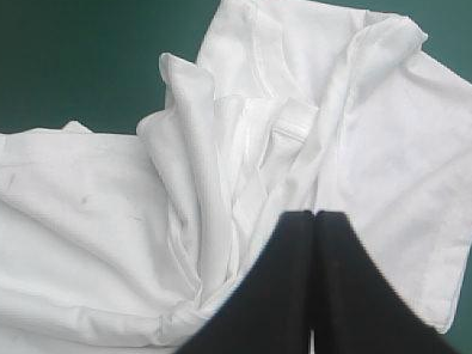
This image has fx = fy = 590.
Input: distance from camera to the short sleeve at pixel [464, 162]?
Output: About 41.1 centimetres.
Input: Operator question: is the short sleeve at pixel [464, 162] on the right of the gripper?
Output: Yes.
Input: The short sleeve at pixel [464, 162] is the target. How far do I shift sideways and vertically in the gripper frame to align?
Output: 10.7 centimetres right, 11.4 centimetres down.
